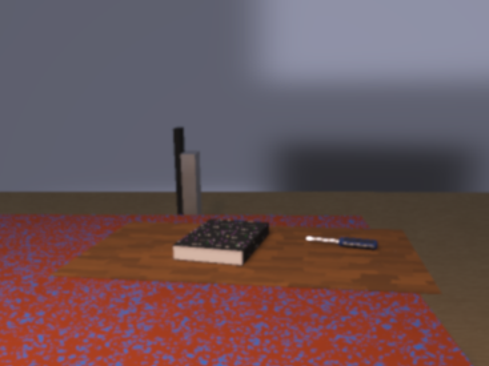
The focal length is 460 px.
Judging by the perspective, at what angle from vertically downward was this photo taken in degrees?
80°.
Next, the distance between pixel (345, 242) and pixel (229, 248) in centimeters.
24.6 cm.
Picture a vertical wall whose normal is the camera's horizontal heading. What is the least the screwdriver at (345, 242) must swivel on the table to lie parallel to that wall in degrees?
22°.
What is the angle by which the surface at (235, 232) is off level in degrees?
0°.
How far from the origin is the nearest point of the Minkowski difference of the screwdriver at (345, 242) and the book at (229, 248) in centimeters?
9.3 cm.
